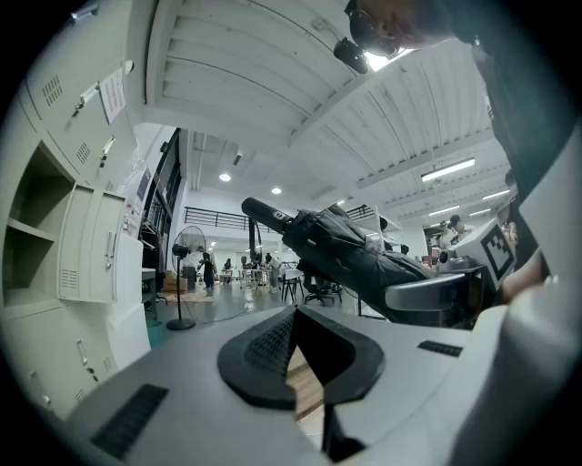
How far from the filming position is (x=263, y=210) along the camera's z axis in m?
0.185

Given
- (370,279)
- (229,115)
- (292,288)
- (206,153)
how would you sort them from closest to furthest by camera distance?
(370,279) → (229,115) → (292,288) → (206,153)

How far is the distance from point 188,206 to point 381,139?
23.409 feet

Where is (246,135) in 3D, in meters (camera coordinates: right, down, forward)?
(-0.611, -1.321, 1.544)

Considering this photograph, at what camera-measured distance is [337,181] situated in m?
2.876

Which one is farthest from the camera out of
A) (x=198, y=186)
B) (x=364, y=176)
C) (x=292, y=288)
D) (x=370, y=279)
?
(x=198, y=186)

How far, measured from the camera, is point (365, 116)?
4.657 ft

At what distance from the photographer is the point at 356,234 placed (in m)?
0.160

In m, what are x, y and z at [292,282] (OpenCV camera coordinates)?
(-0.012, 1.143, 3.147)

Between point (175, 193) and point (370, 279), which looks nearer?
point (370, 279)

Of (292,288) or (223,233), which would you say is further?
(223,233)

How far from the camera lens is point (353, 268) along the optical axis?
5.78 inches

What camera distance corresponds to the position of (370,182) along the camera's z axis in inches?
107.97

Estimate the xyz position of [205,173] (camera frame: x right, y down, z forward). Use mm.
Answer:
(-3644, -2566, 4929)

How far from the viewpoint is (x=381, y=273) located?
141mm

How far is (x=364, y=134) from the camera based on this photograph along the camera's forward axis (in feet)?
5.602

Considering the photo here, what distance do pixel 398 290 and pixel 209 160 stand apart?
6.046 m

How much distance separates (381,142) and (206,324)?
3932 mm

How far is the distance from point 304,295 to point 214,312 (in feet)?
6.972

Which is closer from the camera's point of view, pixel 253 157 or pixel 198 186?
pixel 253 157

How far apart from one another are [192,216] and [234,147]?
11.875 ft

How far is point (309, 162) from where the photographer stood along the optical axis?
2242 mm

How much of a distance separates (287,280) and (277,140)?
278.4cm
